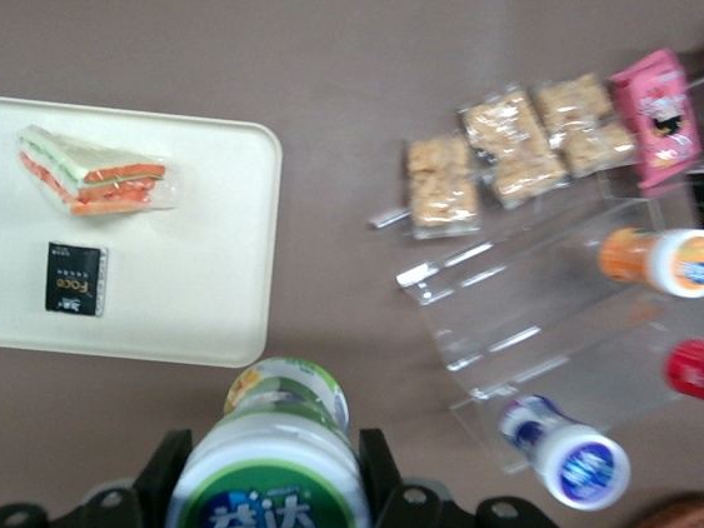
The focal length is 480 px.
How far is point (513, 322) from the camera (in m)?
0.55
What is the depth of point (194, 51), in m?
0.51
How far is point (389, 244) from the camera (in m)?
0.54
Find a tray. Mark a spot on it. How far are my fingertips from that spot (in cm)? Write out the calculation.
Where the fingertips would meet: at (279, 446), depth ≈ 15.5 cm
Tray: at (191, 267), depth ≈ 53.4 cm
Forward = object depth - fingertip depth = 53.4 - 15.5 = 37.9 cm
Right of the fingertips ≈ -12.0 cm
Down from the fingertips ≈ -6.9 cm
Total distance = √(forward² + right² + down²) = √(37.9² + (-12.0)² + (-6.9)²) = 40.3 cm
